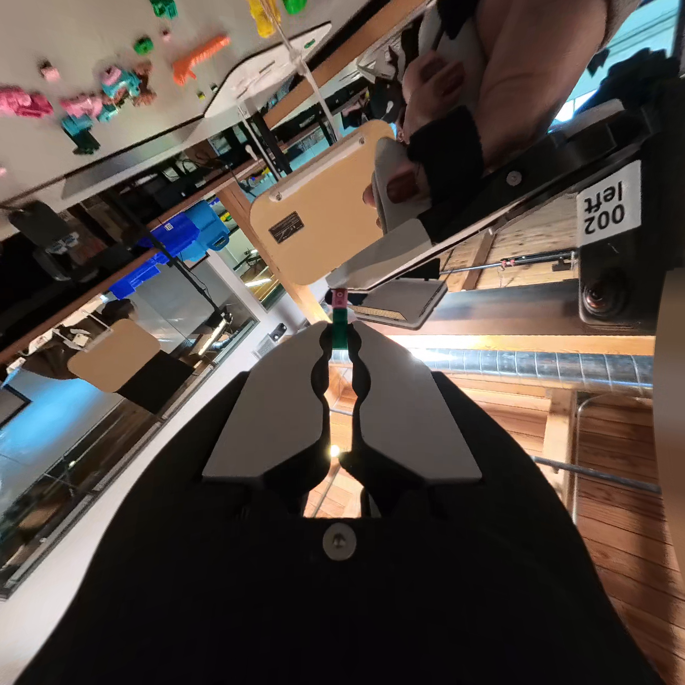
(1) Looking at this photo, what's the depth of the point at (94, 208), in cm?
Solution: 211.3 centimeters
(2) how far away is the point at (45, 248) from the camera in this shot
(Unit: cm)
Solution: 40.0 centimeters
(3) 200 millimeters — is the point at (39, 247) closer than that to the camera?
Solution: No
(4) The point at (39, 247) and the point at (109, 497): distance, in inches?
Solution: 155.4 inches
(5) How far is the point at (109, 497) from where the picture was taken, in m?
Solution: 3.160 meters
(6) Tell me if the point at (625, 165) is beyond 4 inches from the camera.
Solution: Yes
